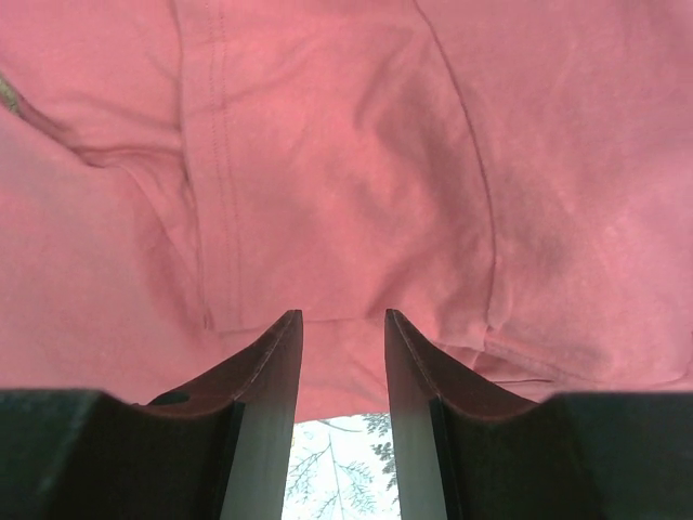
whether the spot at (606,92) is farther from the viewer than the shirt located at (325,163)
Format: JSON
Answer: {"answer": false}
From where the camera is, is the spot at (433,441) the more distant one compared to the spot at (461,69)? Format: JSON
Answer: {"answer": false}
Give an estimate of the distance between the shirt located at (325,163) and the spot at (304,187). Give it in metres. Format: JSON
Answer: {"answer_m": 0.018}
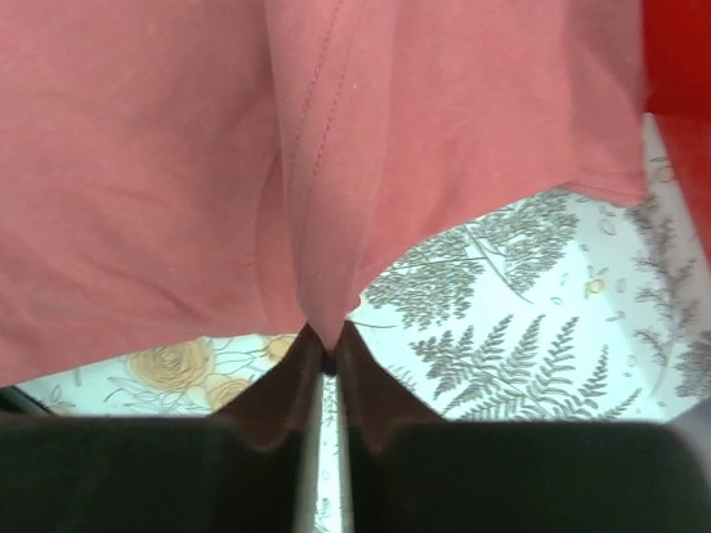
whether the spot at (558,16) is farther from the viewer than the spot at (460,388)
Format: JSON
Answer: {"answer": false}
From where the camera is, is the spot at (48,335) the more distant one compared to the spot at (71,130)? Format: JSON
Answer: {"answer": true}
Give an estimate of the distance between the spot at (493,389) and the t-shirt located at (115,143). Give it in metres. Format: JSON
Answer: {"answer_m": 0.225}
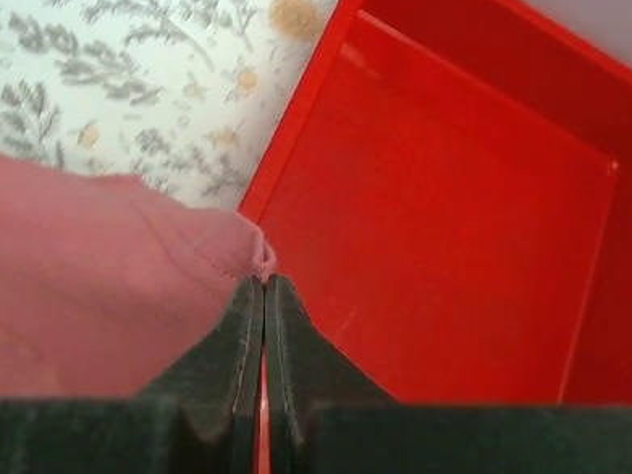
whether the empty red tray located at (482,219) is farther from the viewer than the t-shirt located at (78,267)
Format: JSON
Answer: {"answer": true}
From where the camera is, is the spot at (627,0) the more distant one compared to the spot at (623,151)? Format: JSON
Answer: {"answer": false}
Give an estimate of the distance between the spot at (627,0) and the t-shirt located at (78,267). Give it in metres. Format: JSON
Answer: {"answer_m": 0.384}
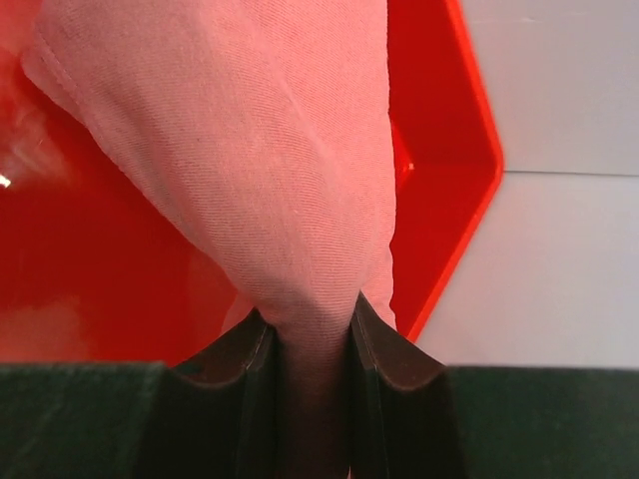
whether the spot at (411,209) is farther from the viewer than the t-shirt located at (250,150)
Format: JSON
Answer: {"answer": true}
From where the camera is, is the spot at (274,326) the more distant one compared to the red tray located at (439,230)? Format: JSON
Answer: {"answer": false}
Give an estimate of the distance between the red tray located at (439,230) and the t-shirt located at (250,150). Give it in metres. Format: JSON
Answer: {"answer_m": 0.228}
